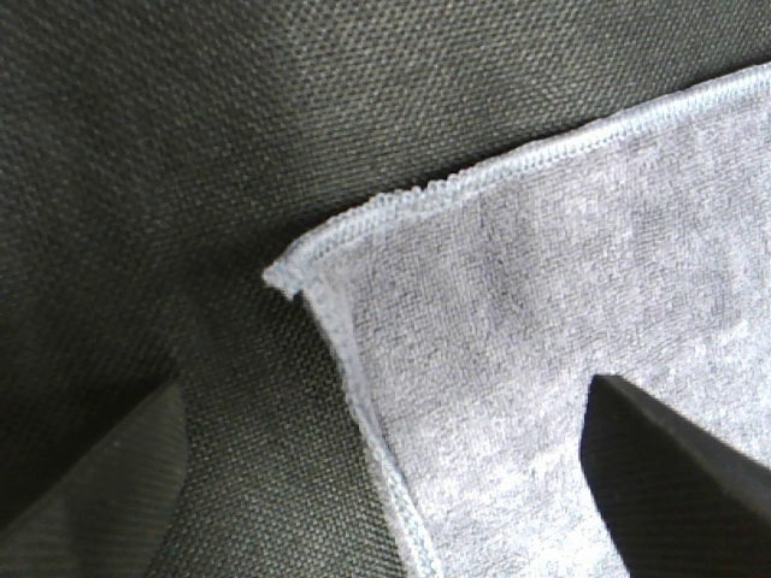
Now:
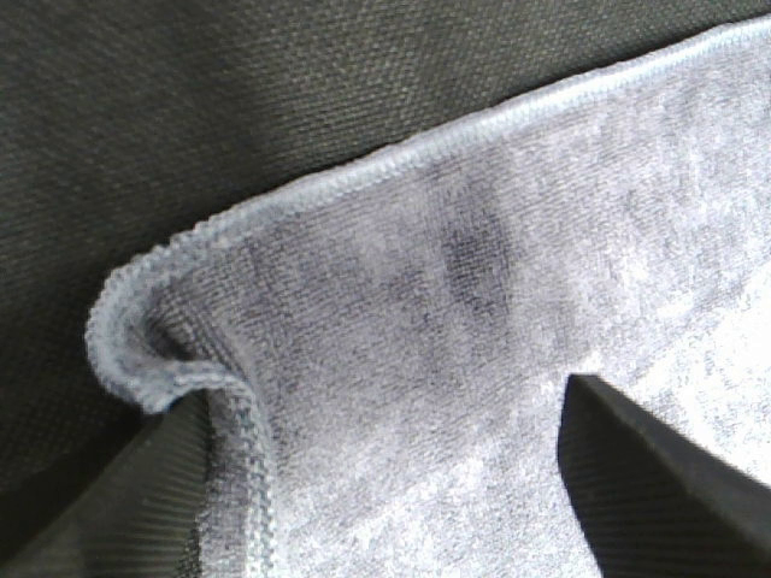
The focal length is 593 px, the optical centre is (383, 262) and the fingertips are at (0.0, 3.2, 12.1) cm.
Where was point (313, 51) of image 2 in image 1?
[546, 33]
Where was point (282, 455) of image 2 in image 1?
[488, 384]
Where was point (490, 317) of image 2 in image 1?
[663, 281]
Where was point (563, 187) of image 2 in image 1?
[734, 166]
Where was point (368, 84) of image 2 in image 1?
[585, 65]
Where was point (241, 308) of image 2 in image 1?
[465, 253]
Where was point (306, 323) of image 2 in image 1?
[512, 270]
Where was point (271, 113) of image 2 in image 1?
[506, 87]
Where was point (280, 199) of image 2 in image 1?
[511, 161]
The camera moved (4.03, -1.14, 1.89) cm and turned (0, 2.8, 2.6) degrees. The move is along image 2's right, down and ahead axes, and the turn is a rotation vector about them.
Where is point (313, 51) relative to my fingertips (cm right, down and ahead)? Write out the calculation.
Same point in image 1: (546, 33)
Lens distortion: small
With the camera's turn undone = (546, 33) rotated by (0, -2.8, -2.6) degrees = (505, 29)
Disparity in x = 505 - 313 = 192 px
Pixels from centre = 505 - 383 = 122 px
Depth = (focal length · move right - pixels from centre · move ahead) / disparity = (593 · 4.03 - 122 · 1.89) / 192 = (2389.79 - 230.58) / 192 = 2159.21 / 192 = 11.2 cm
Right of the camera = (x - centre x) · depth / focal length = (313 - 383) · 11.2 / 593 = -1.3 cm
Down from the camera = (y - centre y) · depth / focal length = (51 - 262) · 11.2 / 593 = -4.0 cm
Offset = (right, down, depth) - fingertips = (-1.3, -4.0, 11.2) - (0.0, 3.2, 12.1) = (-1.3, -7.2, -0.9) cm
Would closing now pinch that exact spot? no
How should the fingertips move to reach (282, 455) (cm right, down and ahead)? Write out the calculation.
Same point in image 1: (488, 384)
Lens distortion: small
With the camera's turn undone = (488, 384) rotated by (0, -2.8, -2.6) degrees = (464, 379)
Disparity in x = 464 - 282 = 182 px
Pixels from centre = 464 - 383 = 81 px
Depth = (focal length · move right - pixels from centre · move ahead) / disparity = (593 · 4.03 - 81 · 1.89) / 182 = (2389.79 - 153.09) / 182 = 2236.7 / 182 = 12.3 cm
Right of the camera = (x - centre x) · depth / focal length = (282 - 383) · 12.3 / 593 = -2.1 cm
Down from the camera = (y - centre y) · depth / focal length = (455 - 262) · 12.3 / 593 = 4.0 cm
Offset = (right, down, depth) - fingertips = (-2.1, 4.0, 12.3) - (0.0, 3.2, 12.1) = (-2.1, 0.8, 0.2) cm
Would closing now pinch that exact spot? maybe
